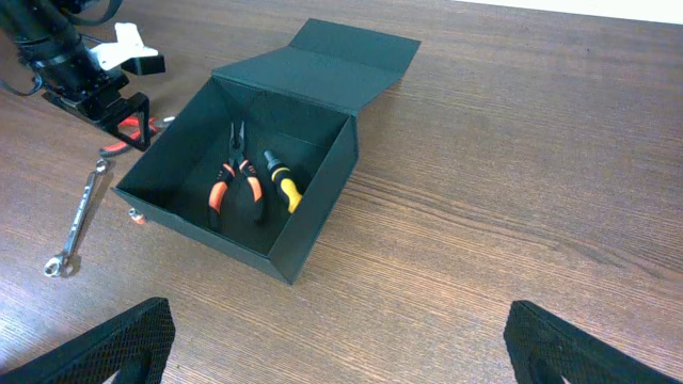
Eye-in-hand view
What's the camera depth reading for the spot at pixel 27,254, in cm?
42.4
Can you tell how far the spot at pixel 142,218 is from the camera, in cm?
42.5
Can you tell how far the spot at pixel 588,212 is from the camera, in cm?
38.1
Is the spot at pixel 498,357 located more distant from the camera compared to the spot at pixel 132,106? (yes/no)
no
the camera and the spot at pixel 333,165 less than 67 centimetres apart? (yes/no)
yes
